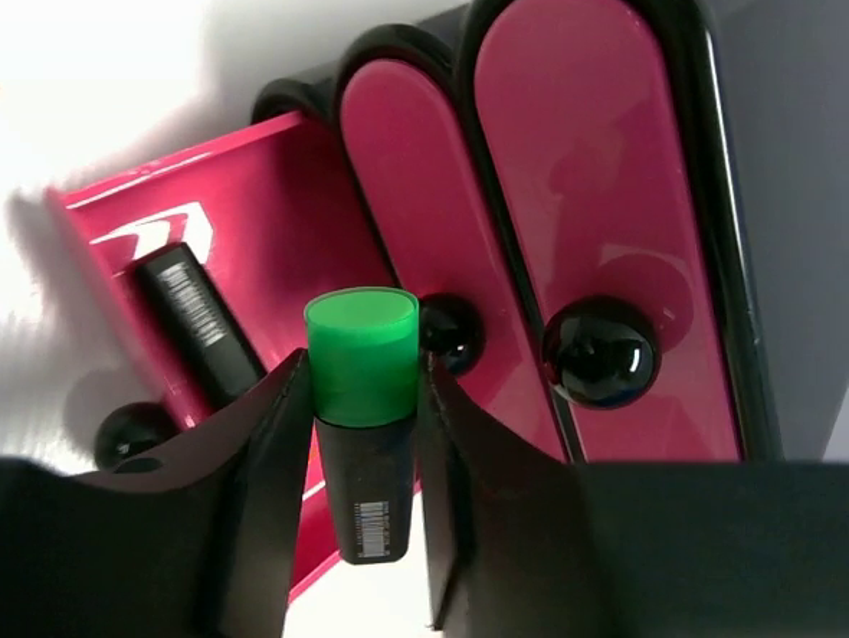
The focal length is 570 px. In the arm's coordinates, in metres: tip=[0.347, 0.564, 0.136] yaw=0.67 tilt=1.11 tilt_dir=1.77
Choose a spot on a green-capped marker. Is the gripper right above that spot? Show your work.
Green-capped marker: at (361, 329)
Spot straight below the gripper: (224, 349)
Offset right in the image ≈ -0.017 m, ignoring height (the point only appears right of the landing spot because of the viewpoint)
Offset up in the image ≈ 0.009 m
Image right, in the arm's axes = (cos(yaw), sin(yaw)) = (cos(0.67), sin(0.67)) = (0.784, 0.621)
Image up, in the arm's axes = (-sin(yaw), cos(yaw)) = (-0.621, 0.784)
Move = offset right × image right + offset up × image up = -0.017 × (0.784, 0.621) + 0.009 × (-0.621, 0.784) = (-0.019, -0.004) m
Goal = tip + move = (0.347, 0.564) + (-0.019, -0.004) = (0.328, 0.560) m
Distance to move = √((-0.019)² + (-0.004)²) = 0.019 m
Lined up (within 0.02 m)? 0.019 < 0.02, so yes
